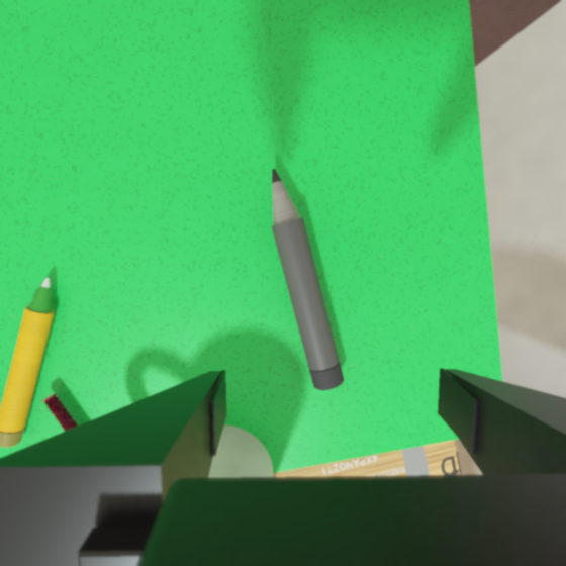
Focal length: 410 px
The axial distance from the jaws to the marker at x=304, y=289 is 9.3 cm.
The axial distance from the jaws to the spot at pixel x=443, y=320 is 11.5 cm.
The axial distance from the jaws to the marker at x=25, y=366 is 8.9 cm.
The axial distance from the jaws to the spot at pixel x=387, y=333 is 11.4 cm.
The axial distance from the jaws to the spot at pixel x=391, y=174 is 11.5 cm.
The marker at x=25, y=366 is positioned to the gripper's left.
